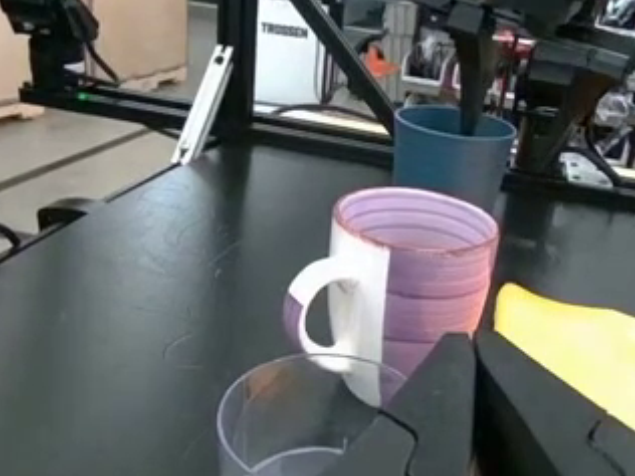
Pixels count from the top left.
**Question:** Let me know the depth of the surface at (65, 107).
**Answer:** 87.0 centimeters

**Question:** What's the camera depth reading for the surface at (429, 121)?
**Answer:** 48.9 centimeters

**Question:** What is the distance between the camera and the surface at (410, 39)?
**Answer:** 259.0 centimeters

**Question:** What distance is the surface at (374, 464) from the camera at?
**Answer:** 6.3 centimeters

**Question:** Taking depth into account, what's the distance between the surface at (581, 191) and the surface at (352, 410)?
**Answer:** 52.5 centimeters

